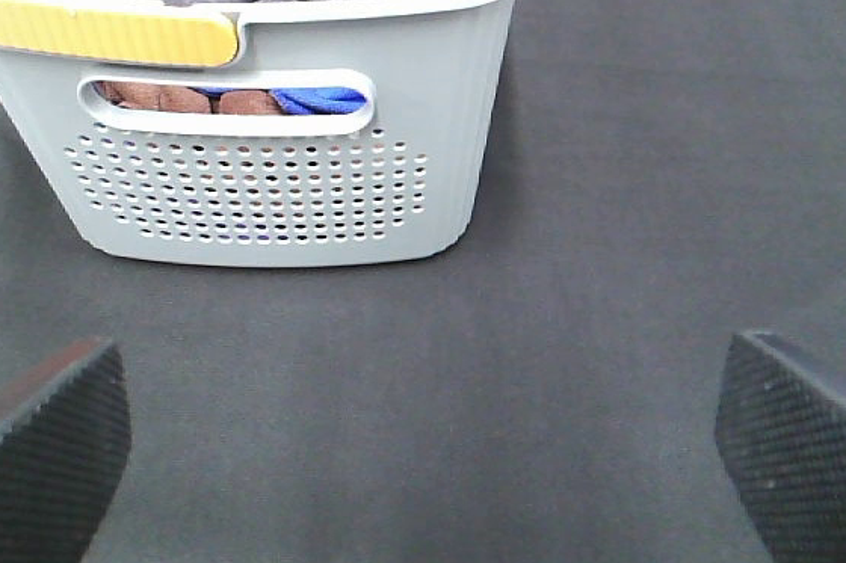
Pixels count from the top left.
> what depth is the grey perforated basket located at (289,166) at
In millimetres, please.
348 millimetres from the camera.
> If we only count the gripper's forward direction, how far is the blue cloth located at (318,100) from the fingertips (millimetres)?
Approximately 300 millimetres.
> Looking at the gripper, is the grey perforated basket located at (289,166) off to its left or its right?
Should be left.
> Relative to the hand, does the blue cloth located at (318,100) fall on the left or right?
Left, I think.
